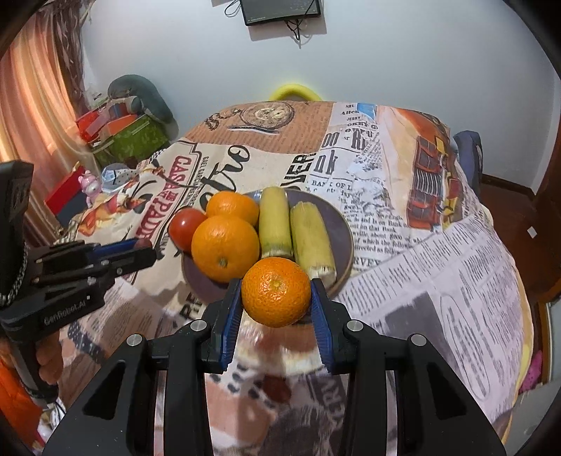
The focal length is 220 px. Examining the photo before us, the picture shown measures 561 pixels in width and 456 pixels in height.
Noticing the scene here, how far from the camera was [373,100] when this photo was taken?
953 millimetres

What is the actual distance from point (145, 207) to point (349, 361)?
0.375 meters

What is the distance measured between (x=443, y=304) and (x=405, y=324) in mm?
51

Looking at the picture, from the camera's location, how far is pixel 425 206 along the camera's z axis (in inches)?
9.76

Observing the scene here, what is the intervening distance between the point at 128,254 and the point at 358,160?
34.7 centimetres

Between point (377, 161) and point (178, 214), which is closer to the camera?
point (178, 214)

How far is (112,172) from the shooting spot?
0.561m

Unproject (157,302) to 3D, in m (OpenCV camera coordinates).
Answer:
(-0.139, 0.083, 0.222)

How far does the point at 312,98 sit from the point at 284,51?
329 mm

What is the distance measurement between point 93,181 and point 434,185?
3.712ft

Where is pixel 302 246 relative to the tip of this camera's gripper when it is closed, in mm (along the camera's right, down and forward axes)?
(25, -24, 70)

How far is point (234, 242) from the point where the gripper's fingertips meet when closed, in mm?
74

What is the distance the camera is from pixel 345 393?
13.6 centimetres

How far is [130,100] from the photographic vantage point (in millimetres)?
1033

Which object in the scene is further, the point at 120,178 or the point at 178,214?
the point at 120,178

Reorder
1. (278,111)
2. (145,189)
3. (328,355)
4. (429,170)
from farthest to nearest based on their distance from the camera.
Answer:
(278,111) → (145,189) → (429,170) → (328,355)

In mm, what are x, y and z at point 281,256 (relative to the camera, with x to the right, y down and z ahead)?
(7, 24, 207)

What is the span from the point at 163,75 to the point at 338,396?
1716 millimetres

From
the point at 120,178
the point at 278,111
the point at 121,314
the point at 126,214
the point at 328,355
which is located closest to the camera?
the point at 328,355

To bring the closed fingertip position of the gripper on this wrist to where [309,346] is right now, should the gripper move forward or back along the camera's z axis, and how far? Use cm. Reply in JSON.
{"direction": "forward", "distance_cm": 2.8}

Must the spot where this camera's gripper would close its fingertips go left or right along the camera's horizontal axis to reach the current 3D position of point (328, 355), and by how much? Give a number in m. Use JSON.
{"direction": "right", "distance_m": 0.019}

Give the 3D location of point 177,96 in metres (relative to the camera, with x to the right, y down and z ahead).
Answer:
(-0.662, -0.936, 1.173)

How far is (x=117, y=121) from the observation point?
1.001 meters

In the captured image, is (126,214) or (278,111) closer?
(126,214)

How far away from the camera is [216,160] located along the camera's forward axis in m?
0.407

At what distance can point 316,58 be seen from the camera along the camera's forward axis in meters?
0.865

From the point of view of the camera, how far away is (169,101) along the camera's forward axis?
1.206 meters
